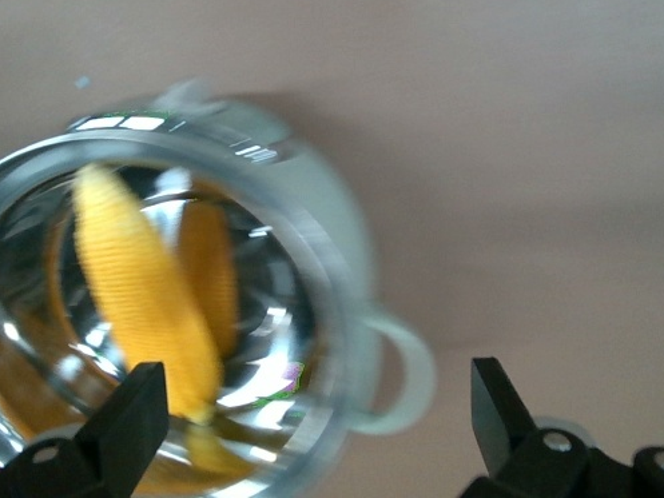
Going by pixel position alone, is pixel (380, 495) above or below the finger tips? below
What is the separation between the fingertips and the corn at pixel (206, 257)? 16.1 centimeters
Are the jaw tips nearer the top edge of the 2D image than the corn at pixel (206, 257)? no
